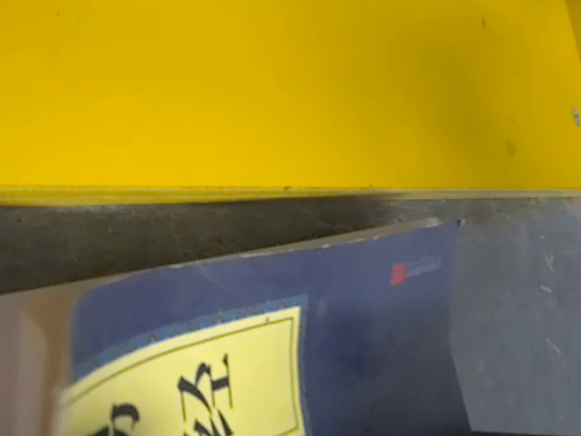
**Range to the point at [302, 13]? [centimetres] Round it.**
19

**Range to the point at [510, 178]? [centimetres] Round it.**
28

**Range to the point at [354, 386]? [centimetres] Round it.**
15

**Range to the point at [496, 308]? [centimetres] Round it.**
27

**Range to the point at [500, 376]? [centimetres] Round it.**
26

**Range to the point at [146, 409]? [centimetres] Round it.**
10

